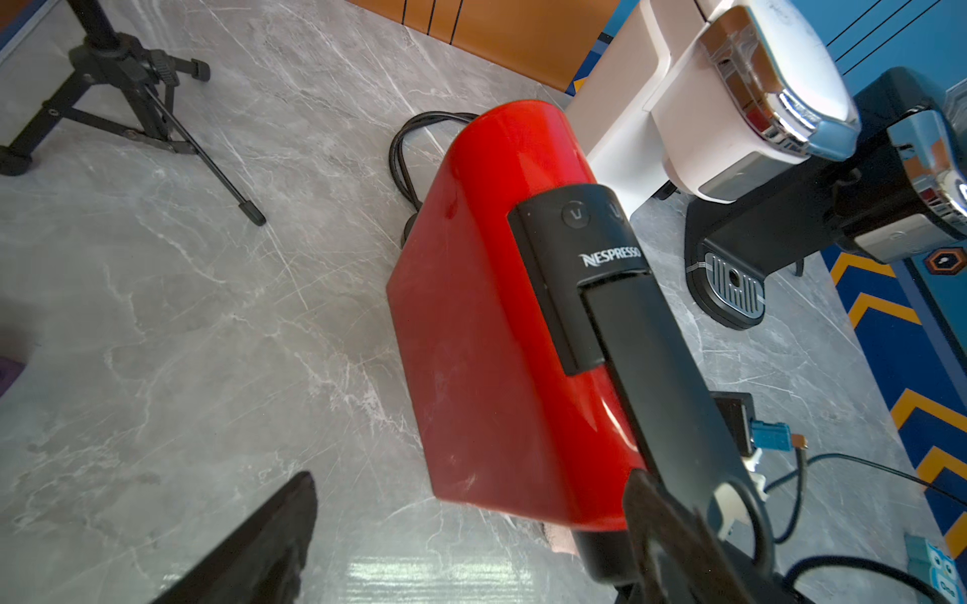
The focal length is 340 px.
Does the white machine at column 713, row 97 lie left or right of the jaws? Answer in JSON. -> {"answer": "right"}
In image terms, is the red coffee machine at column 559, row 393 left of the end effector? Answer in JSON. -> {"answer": false}
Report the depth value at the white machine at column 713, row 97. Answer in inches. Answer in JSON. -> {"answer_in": 9.5}
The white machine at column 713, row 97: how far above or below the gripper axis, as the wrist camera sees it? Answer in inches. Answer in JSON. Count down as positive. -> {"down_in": -3.9}
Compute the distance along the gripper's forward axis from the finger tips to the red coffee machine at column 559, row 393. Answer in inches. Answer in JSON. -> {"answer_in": 1.5}
